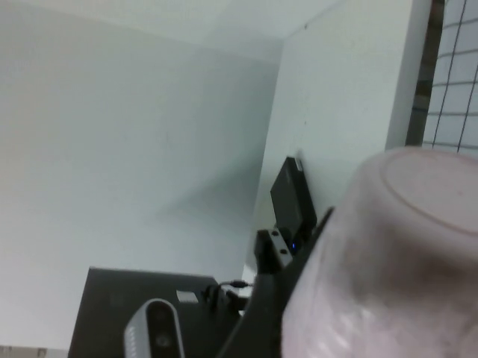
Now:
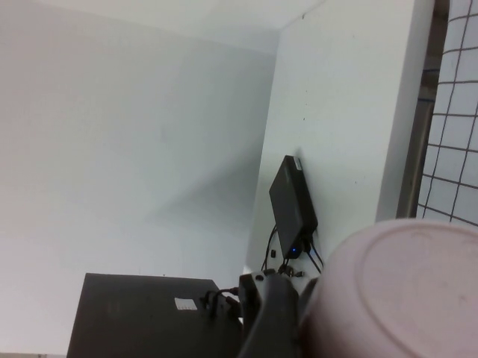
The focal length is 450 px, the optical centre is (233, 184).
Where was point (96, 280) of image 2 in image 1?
[99, 274]
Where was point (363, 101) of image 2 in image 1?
[362, 103]
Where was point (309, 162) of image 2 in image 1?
[310, 163]
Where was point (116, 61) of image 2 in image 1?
[125, 64]
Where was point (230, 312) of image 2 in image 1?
[230, 305]
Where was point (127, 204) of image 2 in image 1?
[130, 203]
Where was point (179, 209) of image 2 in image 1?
[181, 210]
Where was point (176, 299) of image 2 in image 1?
[178, 292]
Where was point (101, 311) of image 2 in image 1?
[106, 300]
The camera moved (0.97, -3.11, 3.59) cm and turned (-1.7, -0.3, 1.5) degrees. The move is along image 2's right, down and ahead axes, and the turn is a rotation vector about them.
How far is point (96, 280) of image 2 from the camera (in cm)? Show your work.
Match in image 1: (99, 274)
Lens distortion: small
Corrected for the turn = (99, 274) rotated by (1.7, 0.3, -1.5) degrees = (105, 263)
Disparity in y = 263 - 280 = -17 px
Pixels from centre = 263 - 184 = 79 px
Depth = (focal length * move down - pixels from centre * move ahead) / disparity = (450 * (-3.11) - 79 * 3.59) / (-17) = (-1399.5 - 283.61) / (-17) = -1683.11 / (-17) = 99.0 cm
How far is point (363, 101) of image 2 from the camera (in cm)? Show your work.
Match in image 1: (362, 103)
Lens distortion: small
Corrected for the turn = (362, 103) rotated by (1.7, 0.3, -1.5) degrees = (363, 86)
Disparity in y = 86 - 101 = -15 px
Pixels from centre = 86 - 184 = -98 px
Depth = (focal length * move down - pixels from centre * move ahead) / disparity = (450 * (-3.11) - (-98) * 3.59) / (-15) = (-1399.5 - (-351.82)) / (-15) = -1047.68 / (-15) = 69.8 cm
